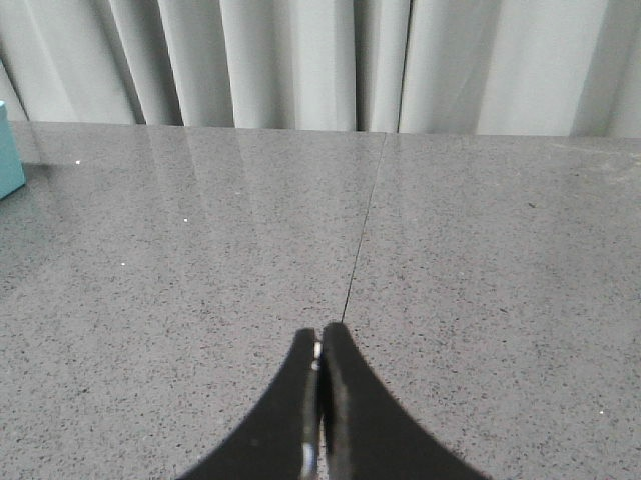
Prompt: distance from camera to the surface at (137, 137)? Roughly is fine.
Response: 73 centimetres from the camera.

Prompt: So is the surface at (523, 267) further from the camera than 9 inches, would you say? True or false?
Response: true

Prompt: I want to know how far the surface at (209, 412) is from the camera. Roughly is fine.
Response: About 32 centimetres from the camera.

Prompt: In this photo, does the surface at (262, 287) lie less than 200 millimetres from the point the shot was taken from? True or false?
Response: false

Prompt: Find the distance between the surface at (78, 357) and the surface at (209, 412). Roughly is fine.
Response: Around 12 centimetres.

